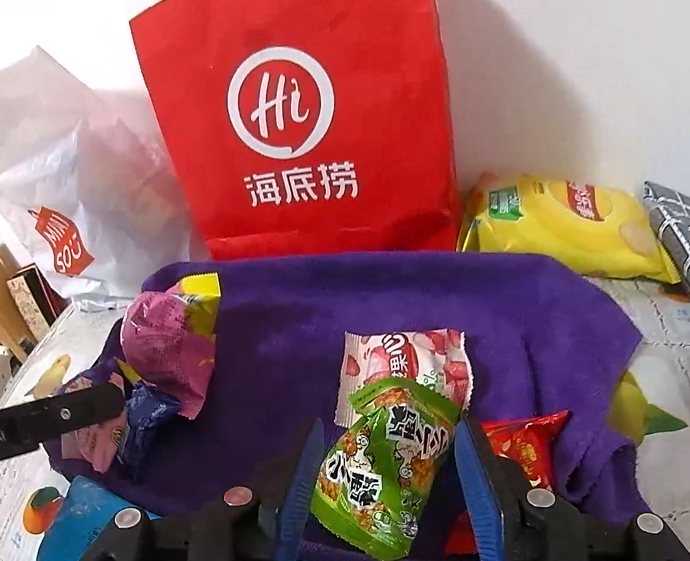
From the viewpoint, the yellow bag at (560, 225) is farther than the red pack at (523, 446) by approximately 128 millimetres.
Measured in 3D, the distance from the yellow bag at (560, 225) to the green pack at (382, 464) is 226 millimetres.
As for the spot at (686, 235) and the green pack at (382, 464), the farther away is the spot at (686, 235).
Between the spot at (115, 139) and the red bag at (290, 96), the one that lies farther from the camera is the spot at (115, 139).
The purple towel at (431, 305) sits 257 millimetres from the camera.
